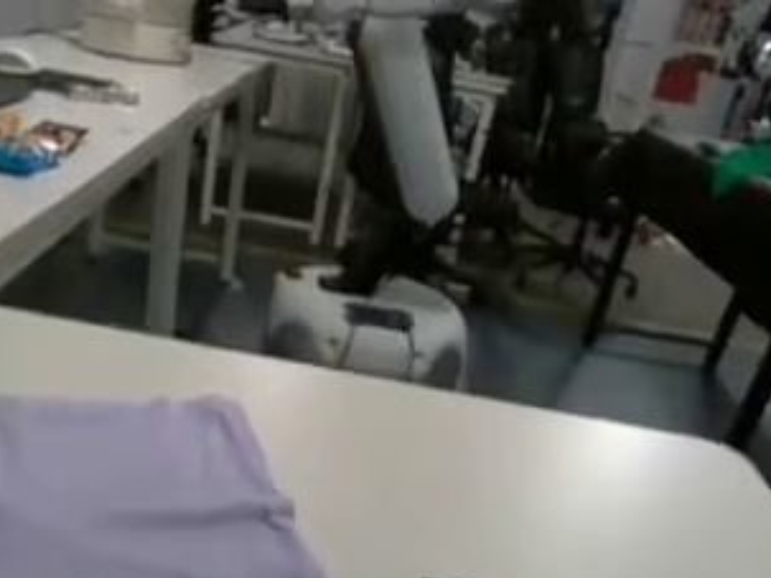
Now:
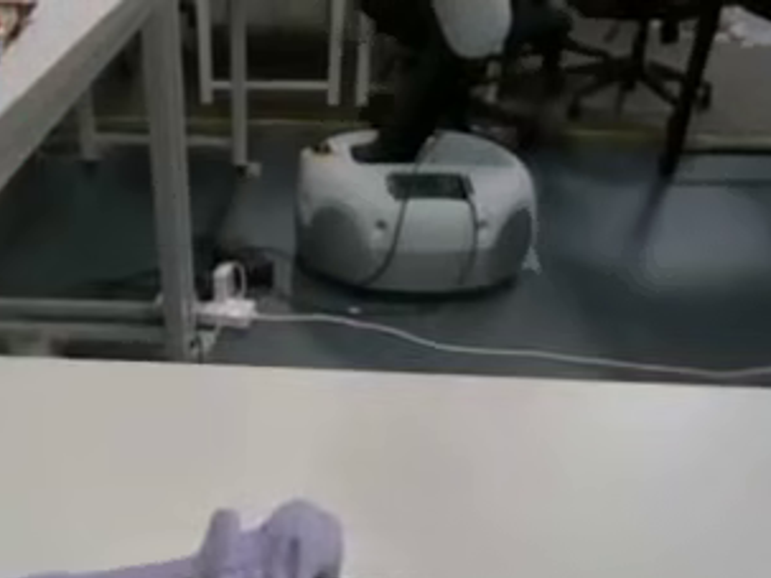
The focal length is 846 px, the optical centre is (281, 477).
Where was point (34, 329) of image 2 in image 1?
hidden
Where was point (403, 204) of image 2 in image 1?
[353, 328]
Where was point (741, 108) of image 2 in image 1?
[661, 304]
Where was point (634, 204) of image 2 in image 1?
[557, 363]
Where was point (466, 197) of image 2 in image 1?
[407, 330]
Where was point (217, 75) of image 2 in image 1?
[216, 202]
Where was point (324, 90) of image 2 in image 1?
[308, 230]
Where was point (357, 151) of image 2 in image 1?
[323, 281]
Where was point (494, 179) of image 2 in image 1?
[433, 320]
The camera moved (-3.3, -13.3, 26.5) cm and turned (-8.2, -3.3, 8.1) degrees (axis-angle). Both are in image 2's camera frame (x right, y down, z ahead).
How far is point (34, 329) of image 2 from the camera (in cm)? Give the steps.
Match in image 1: hidden, so can't triangulate
Depth ≈ 179.0 cm
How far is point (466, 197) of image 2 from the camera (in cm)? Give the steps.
Match in image 1: (407, 330)
Lens distortion: small
With the camera's turn undone = (407, 330) rotated by (8.2, 3.3, -8.1) degrees = (431, 178)
Shift in x = 431 - 466 = -35 px
Pixels from centre = 431 - 281 = 150 px
Depth = (focal length · move right - pixels from centre · move ahead) / shift = (846 · (-3.3) - 150 · 26.5) / (-35) = (-2791.8 - 3975) / (-35) = -6766.8 / (-35) = 193.3 cm
